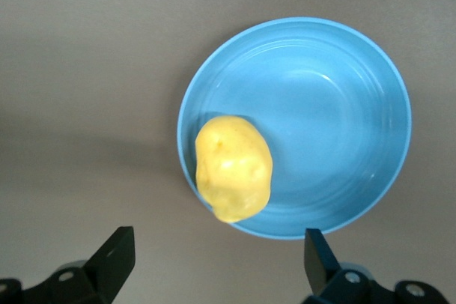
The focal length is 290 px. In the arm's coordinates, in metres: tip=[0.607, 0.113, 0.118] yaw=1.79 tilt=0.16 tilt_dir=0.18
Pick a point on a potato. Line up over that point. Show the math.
Potato: at (233, 167)
Spot straight below the gripper: (227, 182)
Gap right in the picture ≈ 0.005 m
Gap up in the picture ≈ 0.012 m
Picture right, in the arm's axes = (cos(yaw), sin(yaw)) = (cos(1.79), sin(1.79)) = (-0.217, 0.976)
Picture up, in the arm's axes = (-sin(yaw), cos(yaw)) = (-0.976, -0.217)
Move = gap right * picture right + gap up * picture up = 0.005 * (-0.217, 0.976) + 0.012 * (-0.976, -0.217) = (-0.013, 0.002) m
Target = tip + move = (0.607, 0.113) + (-0.013, 0.002) = (0.594, 0.115) m
Distance to move = sqrt((-0.013)^2 + 0.002^2) = 0.013 m
Lined up to begin with (within 0.02 m)? 0.013 < 0.02, so yes
